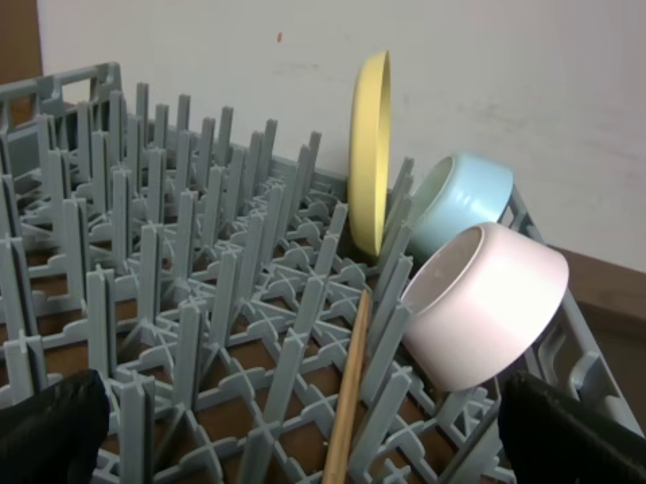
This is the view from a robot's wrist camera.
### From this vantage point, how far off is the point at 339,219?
349 mm

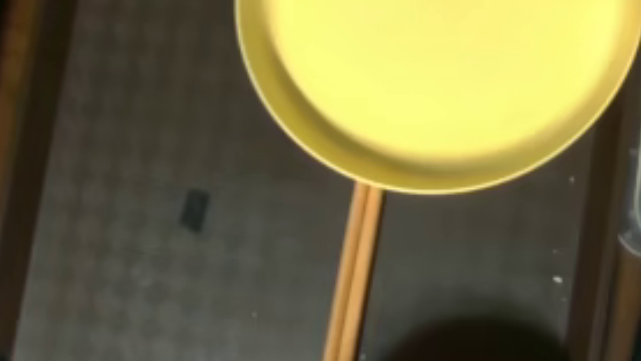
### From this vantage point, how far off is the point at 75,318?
396 mm

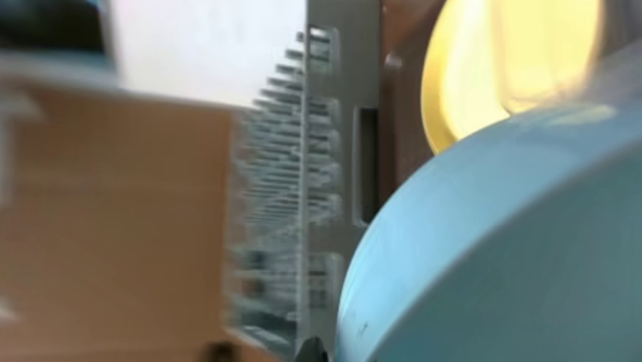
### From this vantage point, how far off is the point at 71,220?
1029 mm

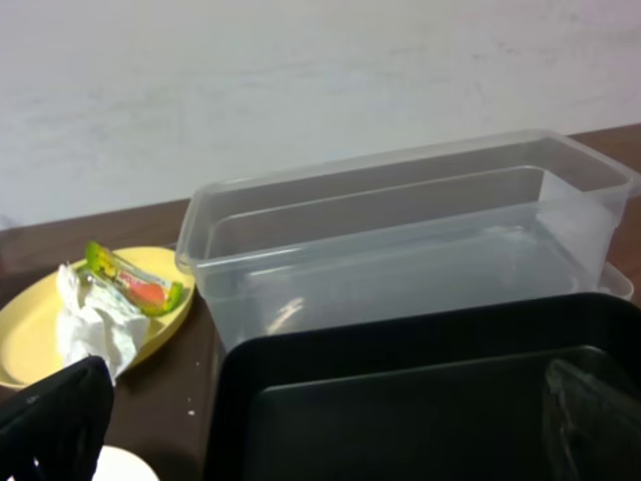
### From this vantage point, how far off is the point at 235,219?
388 mm

